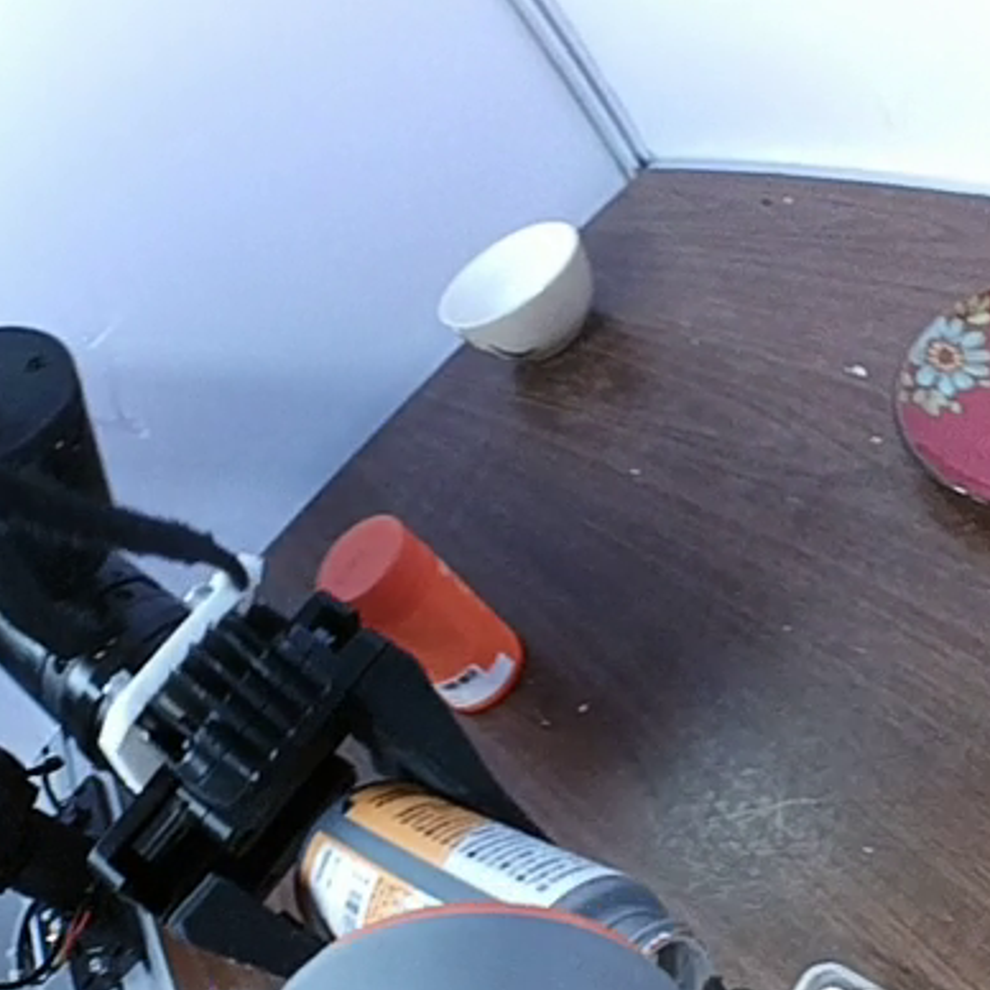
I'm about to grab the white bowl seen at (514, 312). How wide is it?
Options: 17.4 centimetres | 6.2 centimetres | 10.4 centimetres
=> 10.4 centimetres
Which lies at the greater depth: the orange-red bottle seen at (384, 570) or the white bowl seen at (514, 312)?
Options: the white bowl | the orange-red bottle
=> the white bowl
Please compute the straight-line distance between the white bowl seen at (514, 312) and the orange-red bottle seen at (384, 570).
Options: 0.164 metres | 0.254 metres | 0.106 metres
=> 0.254 metres
